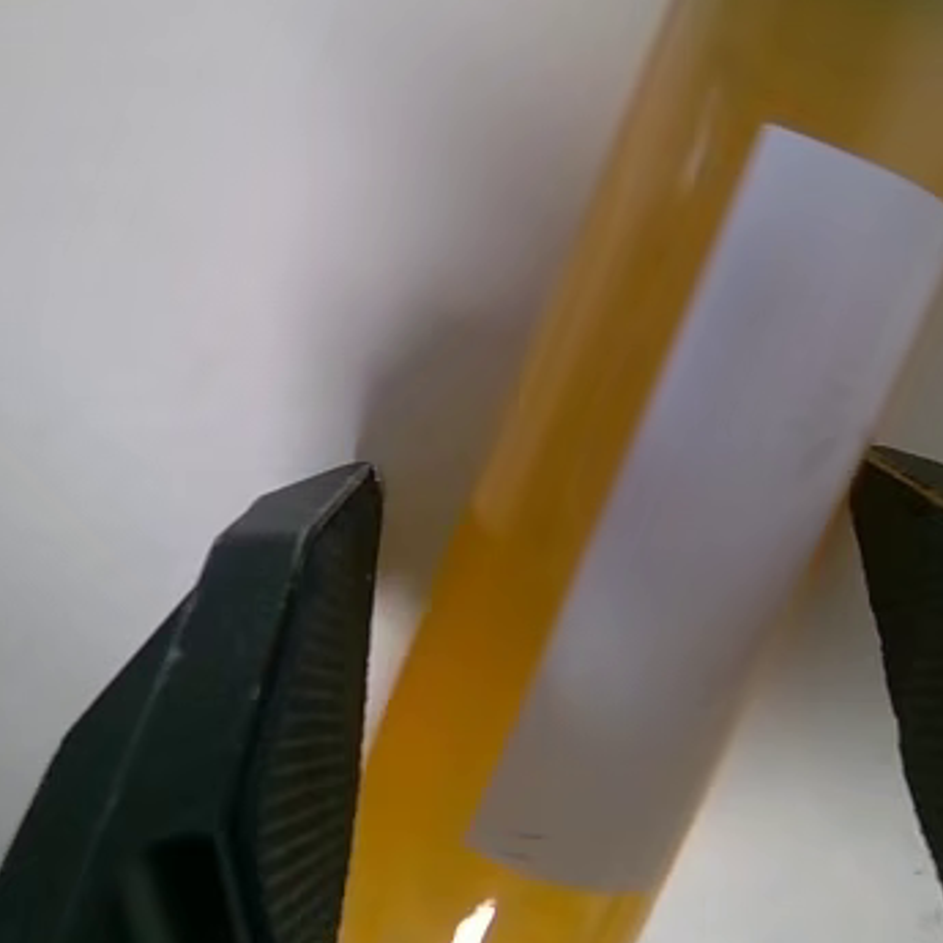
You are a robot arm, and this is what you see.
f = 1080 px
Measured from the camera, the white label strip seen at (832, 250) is 7.4 cm away.
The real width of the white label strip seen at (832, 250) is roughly 1.6 cm.
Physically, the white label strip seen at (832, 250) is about 6.0 cm in length.
